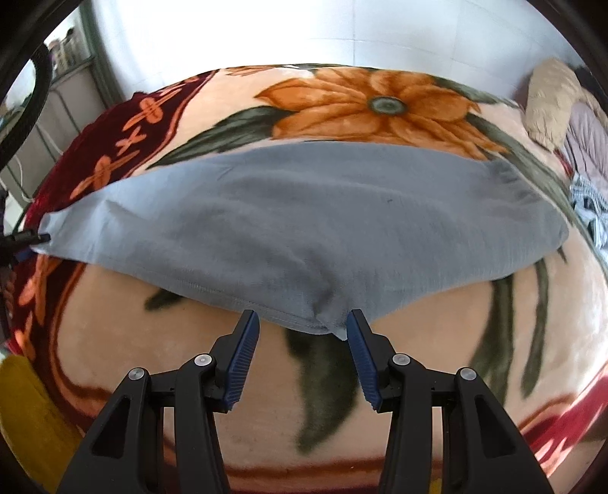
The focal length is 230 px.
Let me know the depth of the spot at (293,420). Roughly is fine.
13 cm
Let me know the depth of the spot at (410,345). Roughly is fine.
14 cm
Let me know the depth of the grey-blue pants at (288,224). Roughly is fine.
19 cm
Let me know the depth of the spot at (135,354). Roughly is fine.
15 cm
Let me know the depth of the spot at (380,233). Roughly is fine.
17 cm
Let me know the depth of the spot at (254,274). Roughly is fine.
17 cm
